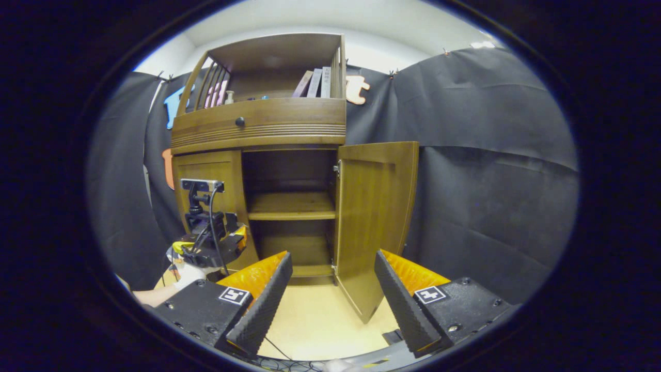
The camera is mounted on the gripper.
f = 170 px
The image puts the shoe cabinet near (258, 126) at a depth of 350 mm.
Seen from the camera, of the surface at (373, 237) and the surface at (247, 116) the further one is the surface at (247, 116).
The camera depth at the surface at (459, 251) is 591 mm.
A straight line from the surface at (373, 237) to the surface at (247, 116) would be 420 mm long.
From the viewpoint of this photo, the surface at (310, 103) is 361 mm away.
